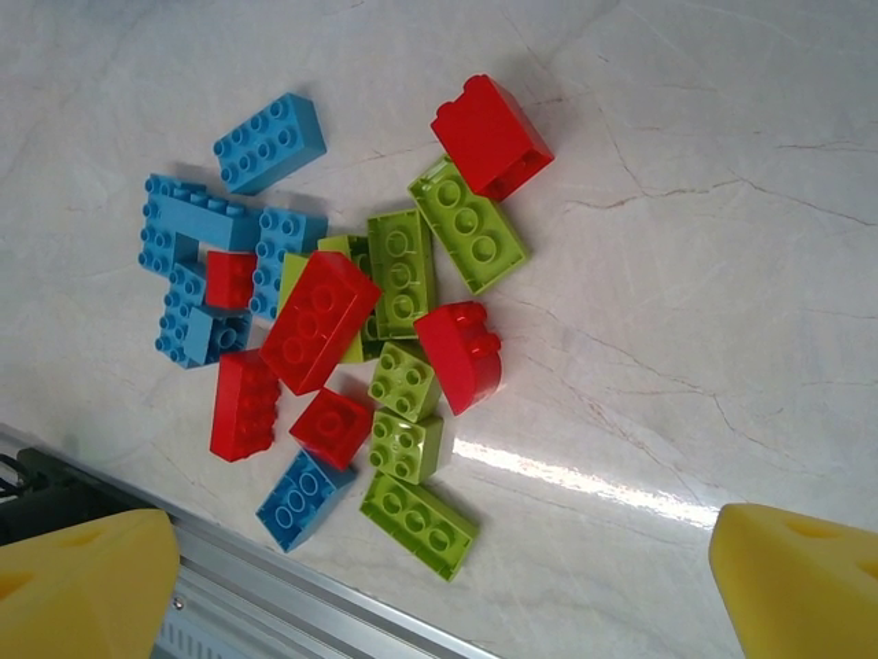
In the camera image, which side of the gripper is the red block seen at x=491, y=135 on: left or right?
right
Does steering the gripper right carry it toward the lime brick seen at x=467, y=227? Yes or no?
yes
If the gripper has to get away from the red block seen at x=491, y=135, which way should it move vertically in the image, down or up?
down
